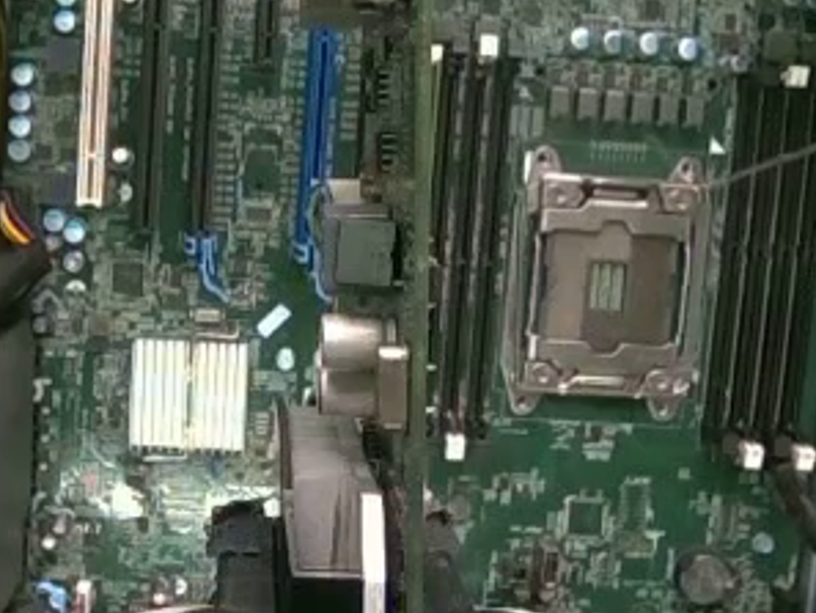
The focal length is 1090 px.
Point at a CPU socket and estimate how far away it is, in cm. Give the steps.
Location: (605, 287)
Edge pixels: (598, 394), (612, 180)
Apparent size = sqrt((612 - 598)^2 + (394 - 180)^2) = 214 px
Physical size ≈ 8.2 cm
Distance from the camera = focal length * physical size / apparent size = 1090 * 8.2 / 214 = 41.8 cm
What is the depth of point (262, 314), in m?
0.410
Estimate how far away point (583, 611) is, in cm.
42.8
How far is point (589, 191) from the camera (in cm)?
40.9
